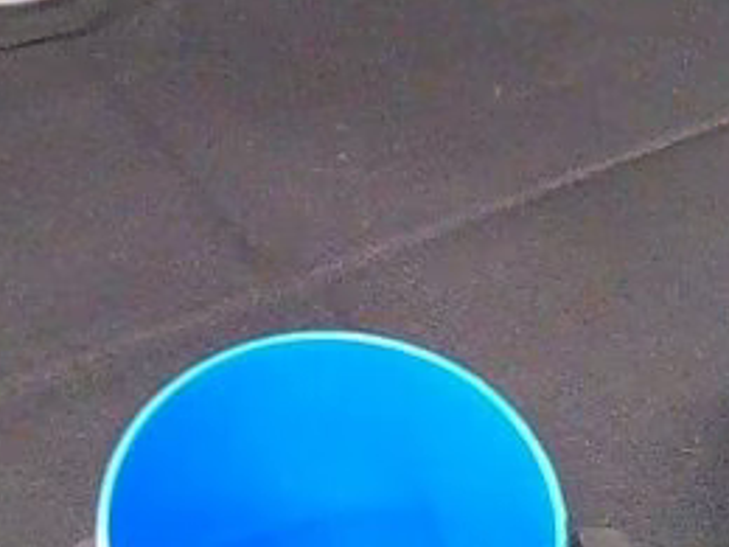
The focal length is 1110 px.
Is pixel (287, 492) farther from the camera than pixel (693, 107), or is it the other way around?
Pixel (693, 107)
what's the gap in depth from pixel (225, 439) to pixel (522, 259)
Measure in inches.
5.1 inches
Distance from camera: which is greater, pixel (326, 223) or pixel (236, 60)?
Pixel (236, 60)
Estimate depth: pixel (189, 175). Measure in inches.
12.7 inches
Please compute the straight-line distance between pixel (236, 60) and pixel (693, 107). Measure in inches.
5.9 inches
